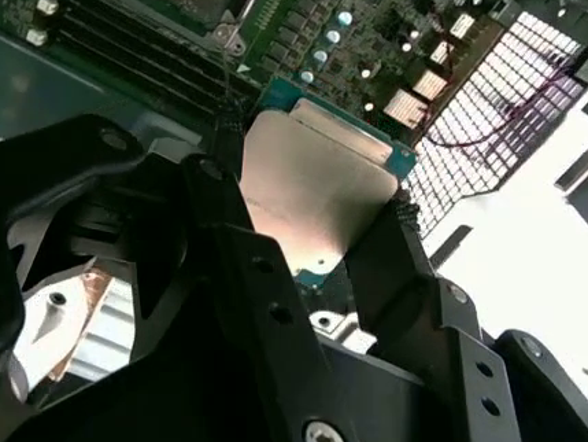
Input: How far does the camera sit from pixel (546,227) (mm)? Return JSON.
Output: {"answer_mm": 435}
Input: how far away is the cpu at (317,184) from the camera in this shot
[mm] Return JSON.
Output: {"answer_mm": 146}
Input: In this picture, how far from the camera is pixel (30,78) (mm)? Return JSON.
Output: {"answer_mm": 315}
